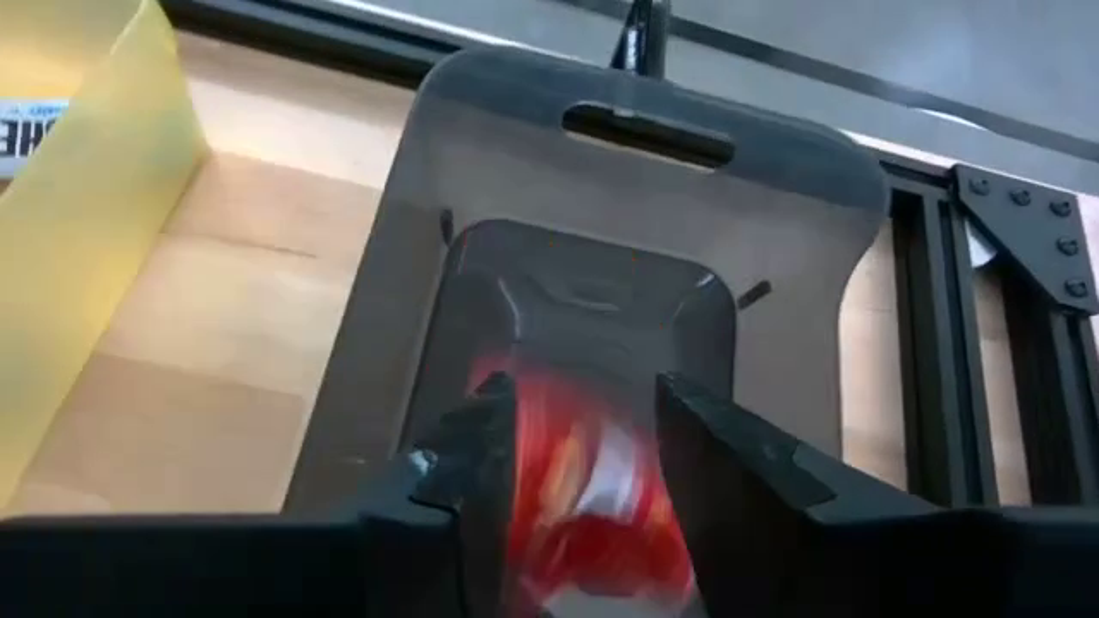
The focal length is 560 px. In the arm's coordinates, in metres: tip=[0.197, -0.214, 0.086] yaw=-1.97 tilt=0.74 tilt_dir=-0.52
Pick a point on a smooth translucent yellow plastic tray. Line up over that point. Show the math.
Smooth translucent yellow plastic tray: pixel (90, 198)
Where the gripper would land: (548, 454)
Error right in the picture ≈ -0.140 m
Error up in the picture ≈ 0.067 m
Picture right, in the arm's axes = (cos(yaw), sin(yaw)) = (cos(-1.97), sin(-1.97)) = (-0.389, -0.921)
Picture up, in the arm's axes = (-sin(yaw), cos(yaw)) = (0.921, -0.389)
Move = error right × picture right + error up × picture up = -0.140 × (-0.389, -0.921) + 0.067 × (0.921, -0.389) = (0.116, 0.103) m
New position = tip + move = (0.197, -0.214) + (0.116, 0.103) = (0.313, -0.111) m
Distance to move = √(0.116² + 0.103²) = 0.155 m
Lined up before the move (within 0.02 m)? 0.155 ≥ 0.02, so no
